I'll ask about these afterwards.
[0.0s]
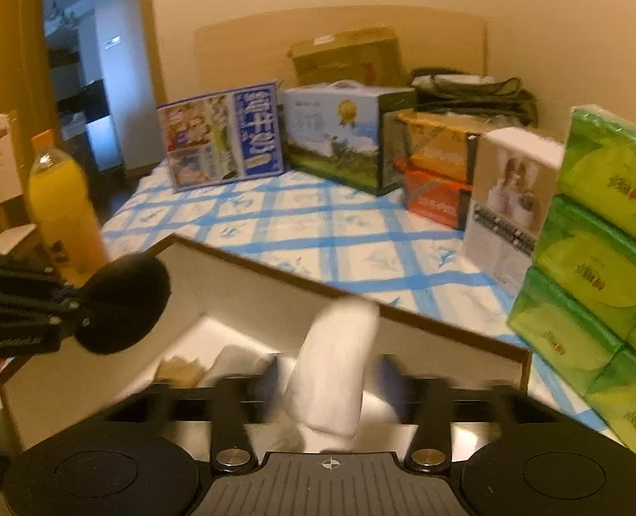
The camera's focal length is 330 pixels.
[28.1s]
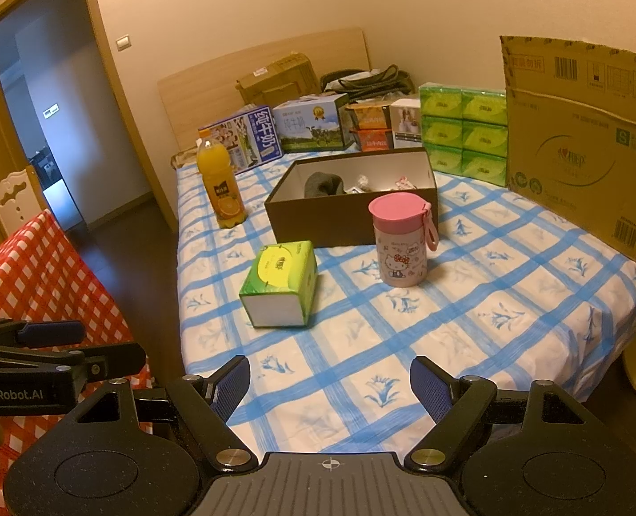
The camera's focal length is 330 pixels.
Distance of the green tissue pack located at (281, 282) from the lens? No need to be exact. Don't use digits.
five hundred three millimetres
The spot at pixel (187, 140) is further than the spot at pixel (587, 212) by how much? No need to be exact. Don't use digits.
one thousand two hundred eighty-nine millimetres
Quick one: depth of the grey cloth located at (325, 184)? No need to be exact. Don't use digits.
seven hundred twenty-five millimetres
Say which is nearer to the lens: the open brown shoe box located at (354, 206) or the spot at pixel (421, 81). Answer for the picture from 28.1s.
the open brown shoe box located at (354, 206)
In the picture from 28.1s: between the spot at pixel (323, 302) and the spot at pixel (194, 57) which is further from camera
the spot at pixel (194, 57)
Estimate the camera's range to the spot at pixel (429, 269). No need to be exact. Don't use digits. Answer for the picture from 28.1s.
five hundred seventy-five millimetres
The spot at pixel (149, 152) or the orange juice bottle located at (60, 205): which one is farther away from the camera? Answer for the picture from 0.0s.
the spot at pixel (149, 152)
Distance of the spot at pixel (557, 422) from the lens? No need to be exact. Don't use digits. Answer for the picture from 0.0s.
fifty-nine millimetres
